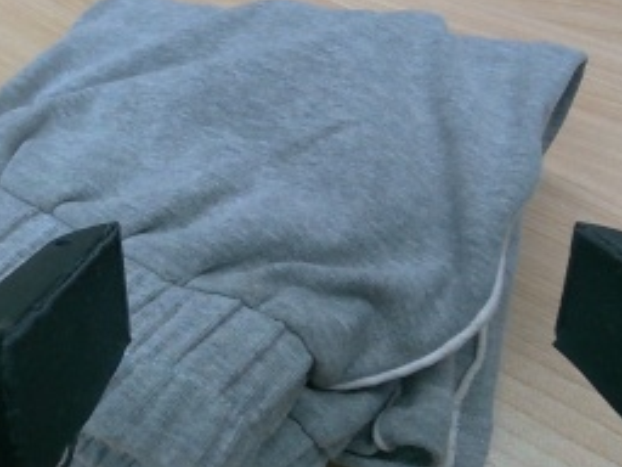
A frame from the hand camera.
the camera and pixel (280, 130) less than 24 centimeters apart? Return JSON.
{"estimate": true}
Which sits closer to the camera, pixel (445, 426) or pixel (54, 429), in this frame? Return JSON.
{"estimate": "pixel (54, 429)"}
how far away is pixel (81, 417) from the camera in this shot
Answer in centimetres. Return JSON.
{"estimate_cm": 7.7}
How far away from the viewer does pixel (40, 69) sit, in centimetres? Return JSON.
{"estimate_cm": 21.4}
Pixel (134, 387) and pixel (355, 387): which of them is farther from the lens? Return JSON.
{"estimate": "pixel (355, 387)"}
